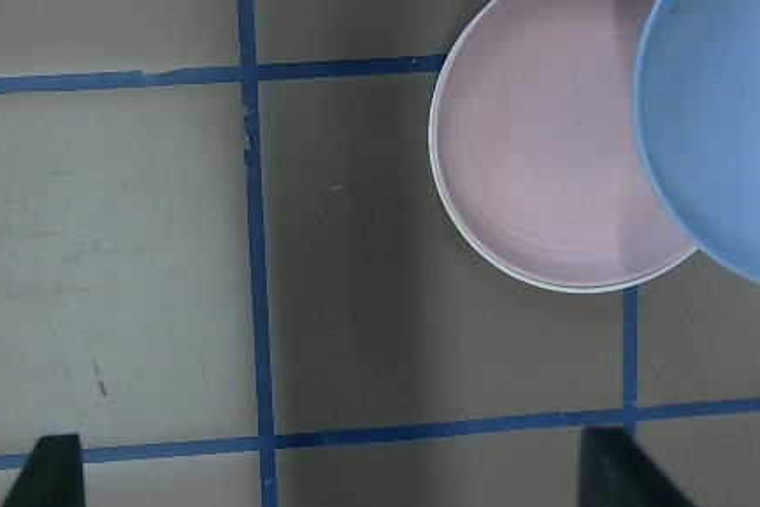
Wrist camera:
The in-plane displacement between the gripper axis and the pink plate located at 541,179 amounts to 16.0 centimeters right and 0.4 centimeters up.
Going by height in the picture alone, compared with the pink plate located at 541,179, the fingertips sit lower.
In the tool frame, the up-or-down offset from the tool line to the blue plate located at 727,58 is 7.9 centimeters up.
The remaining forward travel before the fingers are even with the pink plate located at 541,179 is 35.5 centimeters.
